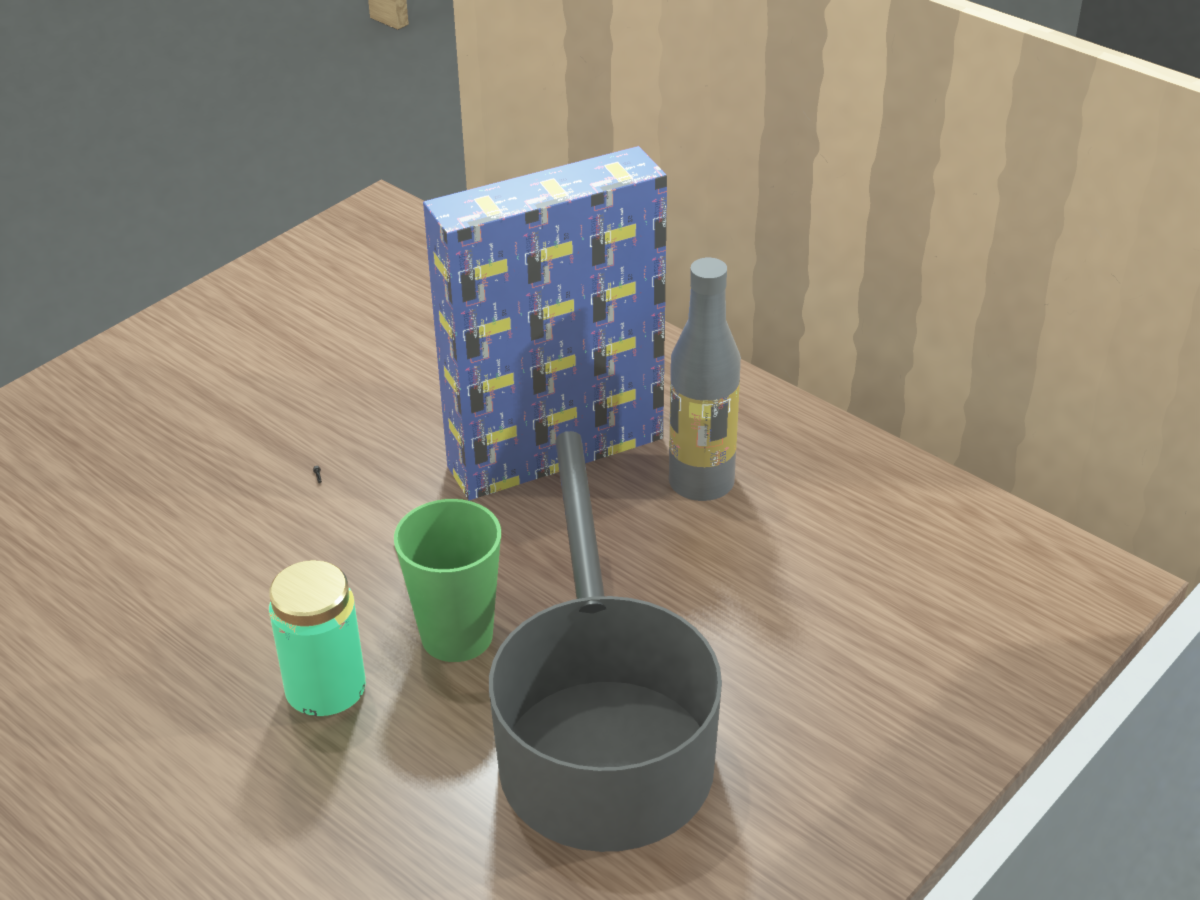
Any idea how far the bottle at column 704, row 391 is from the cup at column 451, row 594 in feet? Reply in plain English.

The segment joining the bottle at column 704, row 391 and the cup at column 451, row 594 has a length of 1.0ft.

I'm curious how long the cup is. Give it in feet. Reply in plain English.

The longest visible dimension of the cup is 0.4ft.

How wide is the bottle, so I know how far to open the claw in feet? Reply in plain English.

The bottle is approximately 0.2ft in width.

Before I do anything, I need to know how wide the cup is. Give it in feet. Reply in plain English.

The cup is approximately 0.2ft in width.

